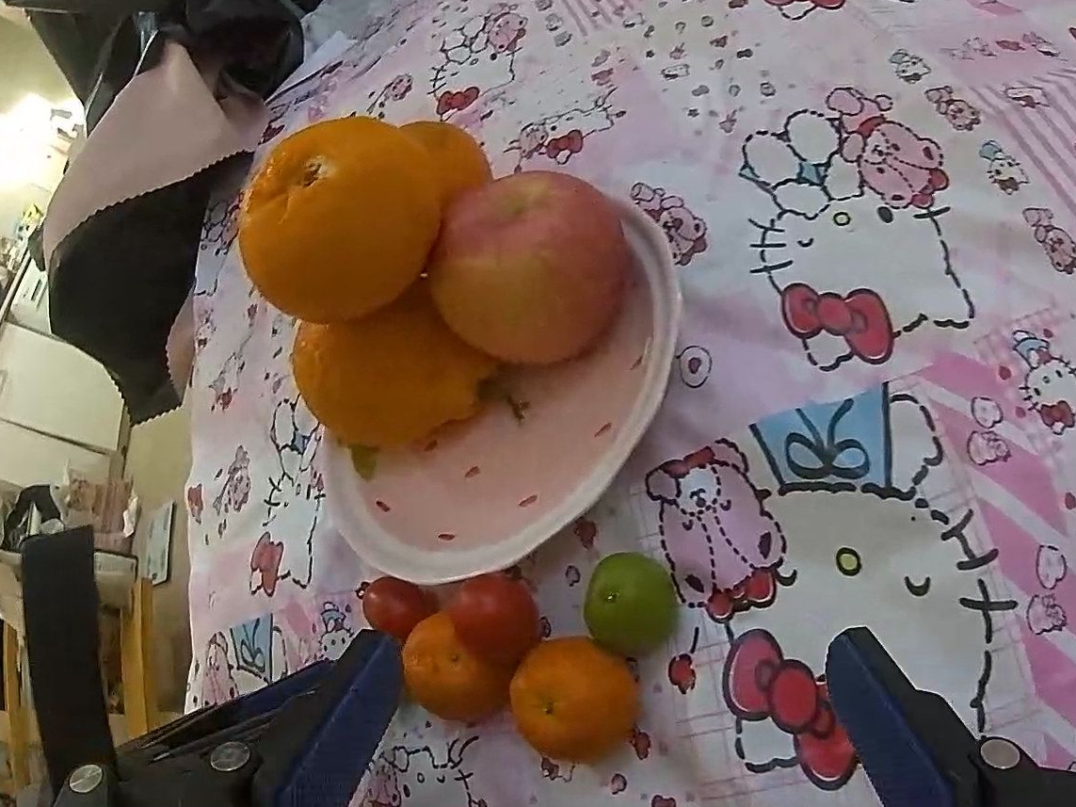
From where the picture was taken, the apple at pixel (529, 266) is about 19.3 centimeters away.
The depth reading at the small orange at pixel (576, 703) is 17.9 centimeters.
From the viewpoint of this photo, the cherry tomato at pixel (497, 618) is 18.9 centimeters away.
